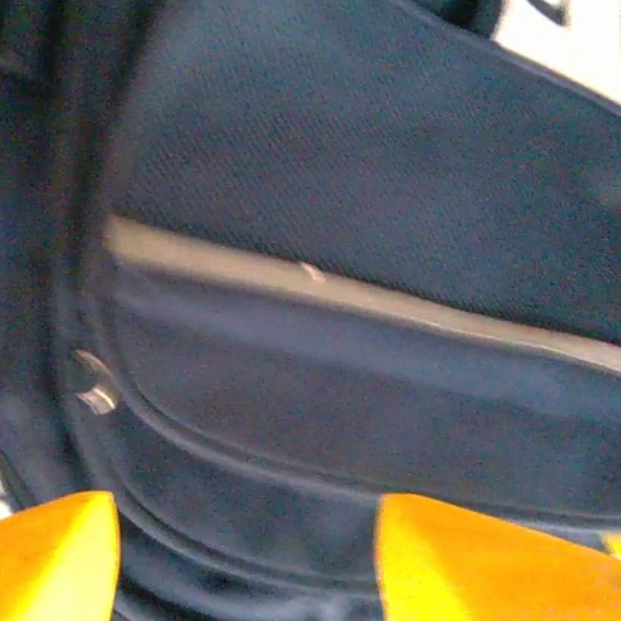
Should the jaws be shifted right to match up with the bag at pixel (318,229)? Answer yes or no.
yes

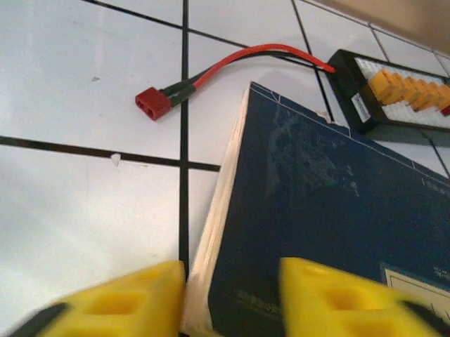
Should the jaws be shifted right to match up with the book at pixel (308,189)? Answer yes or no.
yes

